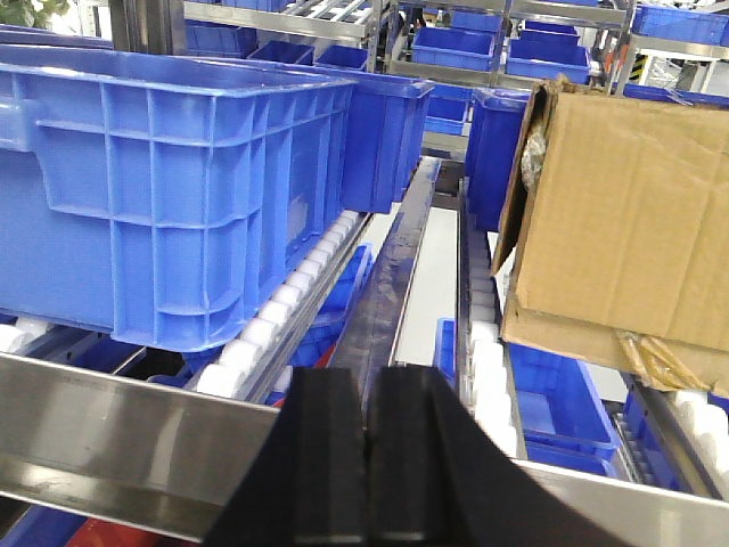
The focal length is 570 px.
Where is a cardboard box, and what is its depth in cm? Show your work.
Pixel: (621, 215)
Edges: (603, 366), (648, 101)
Span in pixels = sqrt((648 - 603)**2 + (366 - 101)**2) = 269 px
Actual span ~ 19.5 cm
Distance from the camera = focal length * actual span / span in pixels = 570 * 19.5 / 269 = 41.3 cm
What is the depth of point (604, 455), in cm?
95.4
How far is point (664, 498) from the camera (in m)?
0.277
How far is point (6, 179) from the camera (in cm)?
35.1
